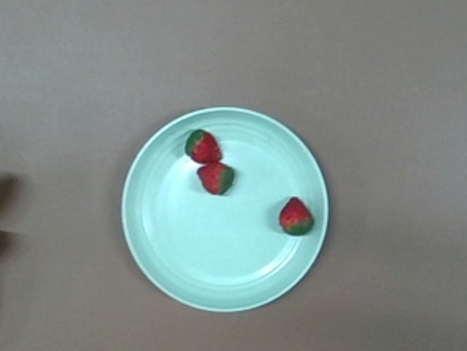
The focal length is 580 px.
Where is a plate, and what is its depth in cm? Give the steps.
Position in the image: (220, 258)
Opposite edges: (121, 209), (329, 209)
Span in the image = 329 − 121 = 208 px
True span ≈ 20.1 cm
Depth = focal length × true span / span in the image = 580 × 20.1 / 208 = 56.0 cm
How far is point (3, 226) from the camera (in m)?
0.588
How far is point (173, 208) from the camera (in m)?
0.574
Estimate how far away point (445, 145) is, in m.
0.564
